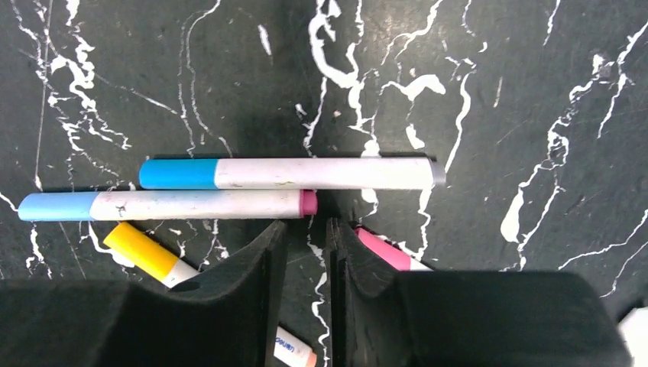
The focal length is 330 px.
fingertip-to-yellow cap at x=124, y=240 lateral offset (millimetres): left 80
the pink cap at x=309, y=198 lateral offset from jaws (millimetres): right 2
